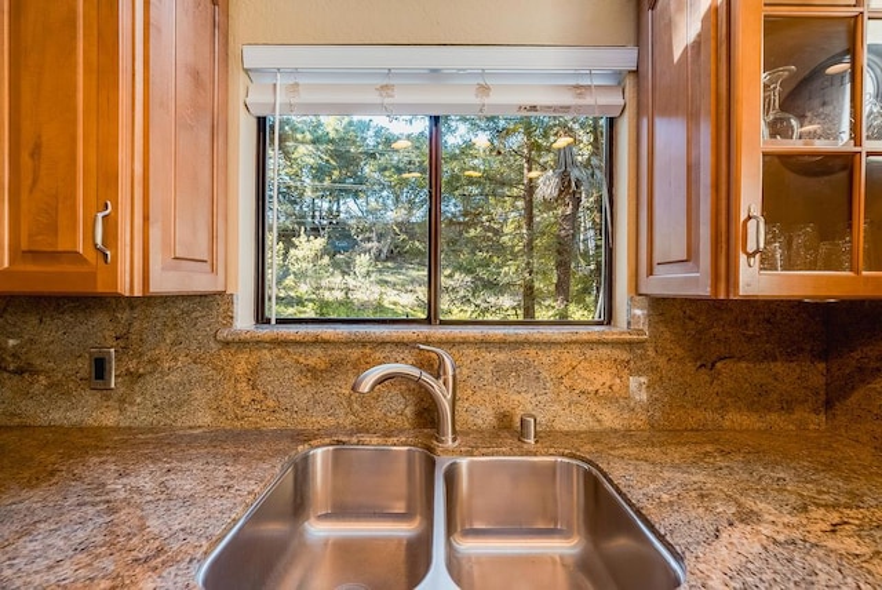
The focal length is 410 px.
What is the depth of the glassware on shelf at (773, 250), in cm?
82.0
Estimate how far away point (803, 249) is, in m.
0.831
